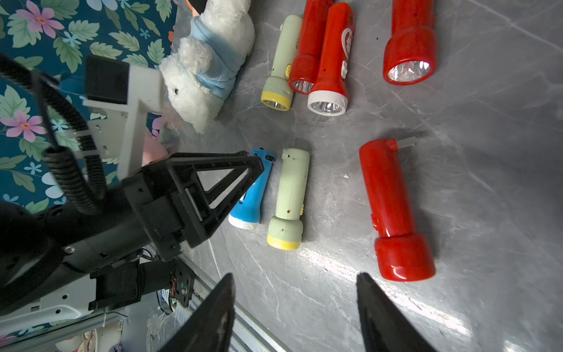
Relative to the TCP, is the red flashlight seen at (x=392, y=207) off to the right? (Y/N) Answer: Y.
Along the direction of approach, how far does the red flashlight seen at (x=392, y=207) lie ahead of the tips? Answer: 8.5 centimetres.
